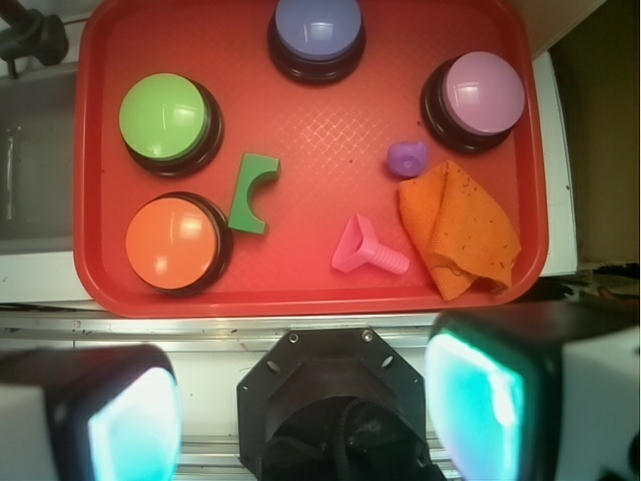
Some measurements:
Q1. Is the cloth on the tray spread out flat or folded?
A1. The cloth is folded over loosely.

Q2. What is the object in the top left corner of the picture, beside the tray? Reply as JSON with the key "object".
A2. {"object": "faucet"}

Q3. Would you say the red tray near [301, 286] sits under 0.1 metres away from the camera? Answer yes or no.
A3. No.

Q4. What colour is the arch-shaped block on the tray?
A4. Green

